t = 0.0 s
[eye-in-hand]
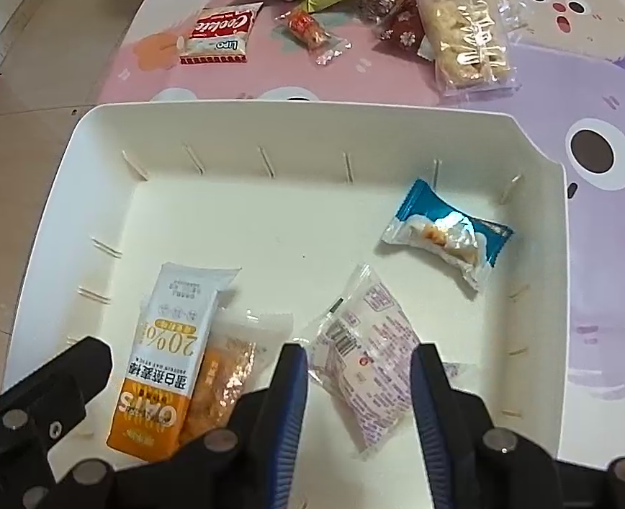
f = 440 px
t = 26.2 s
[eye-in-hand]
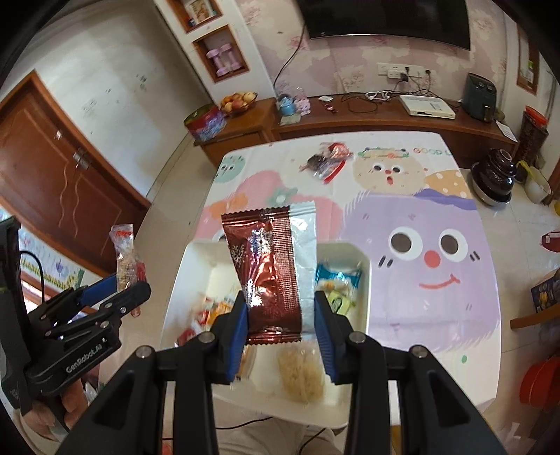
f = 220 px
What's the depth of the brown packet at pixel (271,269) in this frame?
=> 0.110 m
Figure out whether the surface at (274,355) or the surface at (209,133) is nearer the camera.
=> the surface at (274,355)
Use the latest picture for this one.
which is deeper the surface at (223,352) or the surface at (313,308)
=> the surface at (313,308)
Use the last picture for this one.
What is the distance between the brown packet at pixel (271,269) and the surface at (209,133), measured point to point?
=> 1.263 m
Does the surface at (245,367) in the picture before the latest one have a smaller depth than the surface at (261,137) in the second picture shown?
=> yes
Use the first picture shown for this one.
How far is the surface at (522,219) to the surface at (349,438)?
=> 0.178 m
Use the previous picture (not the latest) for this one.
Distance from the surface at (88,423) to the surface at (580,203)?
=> 0.405 m
